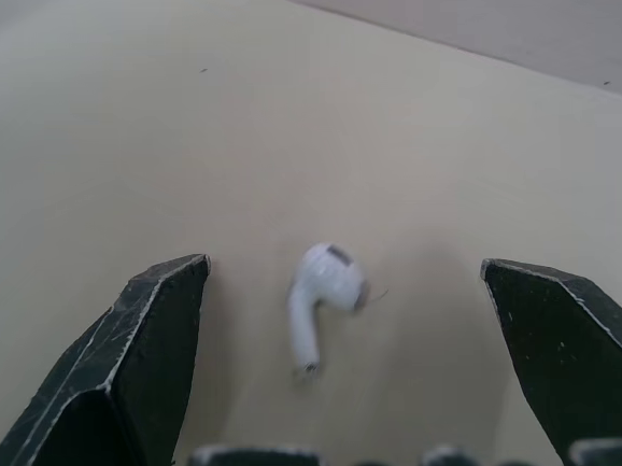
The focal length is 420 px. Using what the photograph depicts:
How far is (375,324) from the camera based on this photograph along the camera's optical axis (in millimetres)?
98

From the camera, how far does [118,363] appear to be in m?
0.06

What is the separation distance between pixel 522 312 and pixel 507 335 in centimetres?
1.3

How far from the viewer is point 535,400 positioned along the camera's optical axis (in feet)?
0.25

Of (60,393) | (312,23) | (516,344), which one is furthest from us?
(312,23)

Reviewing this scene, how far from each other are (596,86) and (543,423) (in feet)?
0.46

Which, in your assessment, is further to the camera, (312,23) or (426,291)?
(312,23)

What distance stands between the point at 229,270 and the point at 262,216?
0.02 meters

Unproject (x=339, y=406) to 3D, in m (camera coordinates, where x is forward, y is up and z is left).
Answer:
(0.090, -0.037, -0.006)

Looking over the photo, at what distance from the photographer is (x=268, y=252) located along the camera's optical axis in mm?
107

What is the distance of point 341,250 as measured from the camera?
10.5 cm

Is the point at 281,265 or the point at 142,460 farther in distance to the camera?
the point at 281,265

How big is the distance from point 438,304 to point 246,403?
0.160 feet

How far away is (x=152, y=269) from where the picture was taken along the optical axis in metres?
0.09

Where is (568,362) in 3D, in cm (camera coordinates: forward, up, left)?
(6.9, -2.2, -4.3)

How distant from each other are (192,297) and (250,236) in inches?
1.00

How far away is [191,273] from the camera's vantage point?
90 mm

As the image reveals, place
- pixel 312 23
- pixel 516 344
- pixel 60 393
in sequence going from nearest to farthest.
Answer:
pixel 60 393
pixel 516 344
pixel 312 23

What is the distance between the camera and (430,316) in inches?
3.85

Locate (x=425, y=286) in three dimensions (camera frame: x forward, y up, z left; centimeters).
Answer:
(10.1, -1.3, -2.8)

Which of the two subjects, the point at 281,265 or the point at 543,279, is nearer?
the point at 543,279

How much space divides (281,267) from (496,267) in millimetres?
52

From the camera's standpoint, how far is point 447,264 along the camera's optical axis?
0.10m
